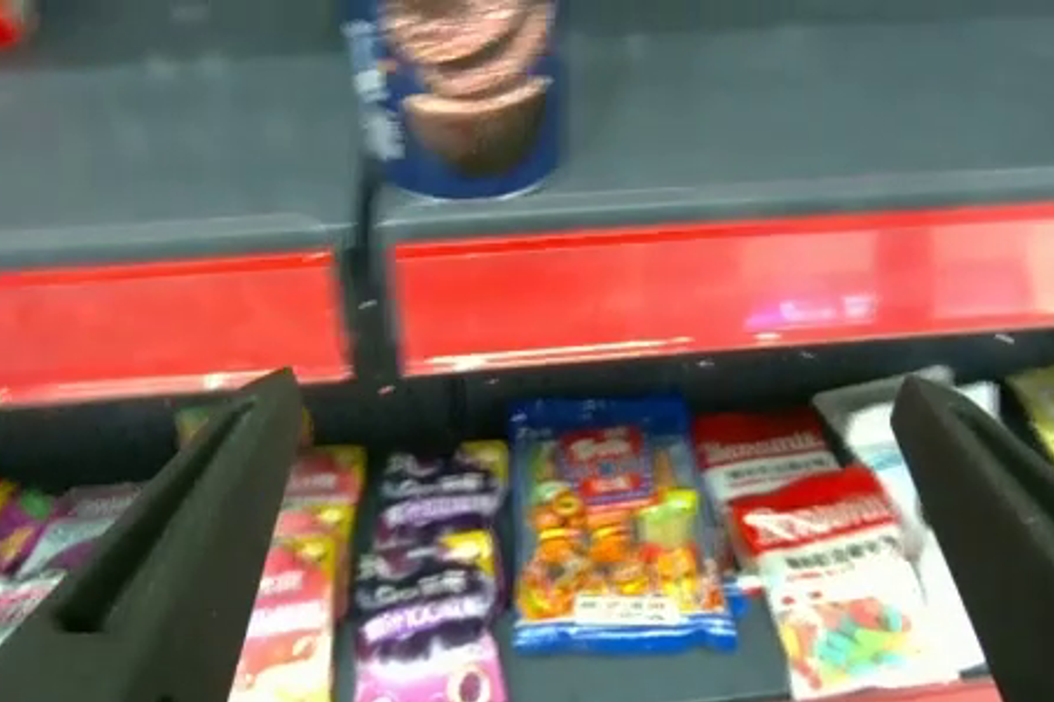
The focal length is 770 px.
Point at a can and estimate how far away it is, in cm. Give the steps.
Pixel: (460, 73)
Edges: (359, 99), (560, 99)
Apparent size = 560 - 359 = 201 px
Physical size ≈ 5.8 cm
Depth = focal length * physical size / apparent size = 770 * 5.8 / 201 = 22.2 cm
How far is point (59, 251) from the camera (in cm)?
22.1
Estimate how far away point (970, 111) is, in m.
0.27
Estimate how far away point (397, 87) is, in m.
0.21
